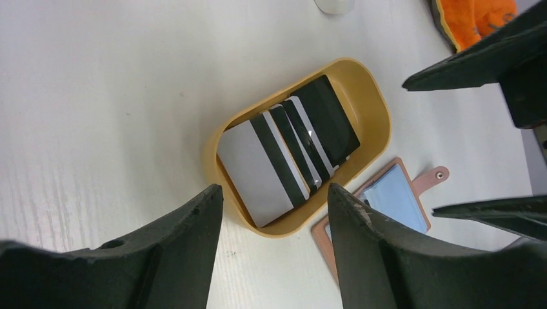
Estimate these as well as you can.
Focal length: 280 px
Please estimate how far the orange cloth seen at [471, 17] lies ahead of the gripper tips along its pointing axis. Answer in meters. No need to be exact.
0.33
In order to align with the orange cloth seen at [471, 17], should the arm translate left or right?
right
